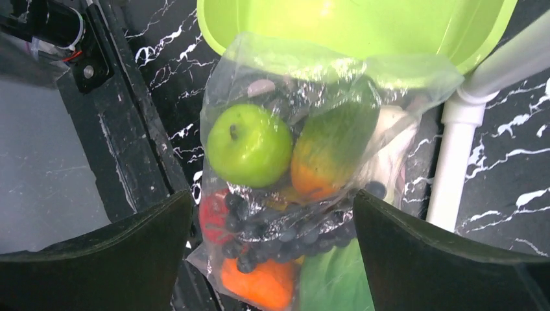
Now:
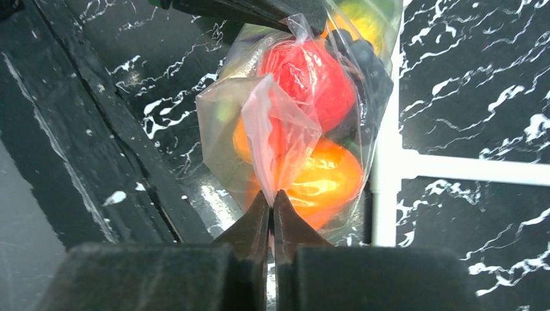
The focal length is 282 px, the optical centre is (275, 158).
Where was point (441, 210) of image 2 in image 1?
out of view
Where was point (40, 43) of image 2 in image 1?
[123, 106]
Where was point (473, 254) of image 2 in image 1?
out of view
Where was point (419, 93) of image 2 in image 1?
[495, 200]
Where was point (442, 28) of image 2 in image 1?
out of view
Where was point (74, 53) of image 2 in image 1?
[146, 114]
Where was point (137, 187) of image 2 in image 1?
[185, 243]
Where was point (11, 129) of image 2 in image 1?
[102, 177]
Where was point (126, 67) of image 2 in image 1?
[181, 134]
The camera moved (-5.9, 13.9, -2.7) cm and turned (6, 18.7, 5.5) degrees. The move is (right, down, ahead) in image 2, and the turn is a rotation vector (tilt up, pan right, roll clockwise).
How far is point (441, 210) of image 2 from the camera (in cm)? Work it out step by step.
Match in image 1: out of view, so can't triangulate
Depth by eye ~ 34.1 cm
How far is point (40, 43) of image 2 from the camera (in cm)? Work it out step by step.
Match in image 1: (123, 106)
Lens distortion: small
Without the rotation = (123, 106) rotated by (-6, -18.7, -5.5) degrees = (-29, 150)
Disparity in y = 150 - 43 = 107 px
Pixels from centre = 150 - 158 = -8 px
Depth = (focal length * move down - pixels from centre * move ahead) / disparity = (282 * 13.9 - (-8) * (-2.7)) / 107 = (3919.8 - 21.6) / 107 = 3898.2 / 107 = 36.4 cm
